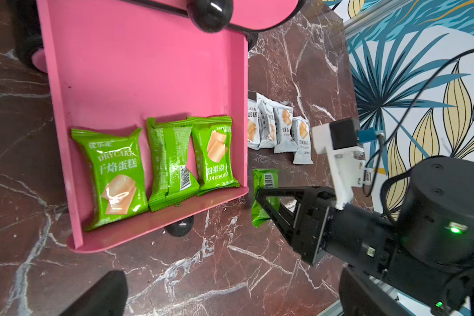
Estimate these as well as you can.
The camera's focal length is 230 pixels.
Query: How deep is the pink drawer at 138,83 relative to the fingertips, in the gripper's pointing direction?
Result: Close to 14.2 cm.
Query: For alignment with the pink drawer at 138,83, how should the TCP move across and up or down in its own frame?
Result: Shift 8.3 cm left and 4.8 cm up.
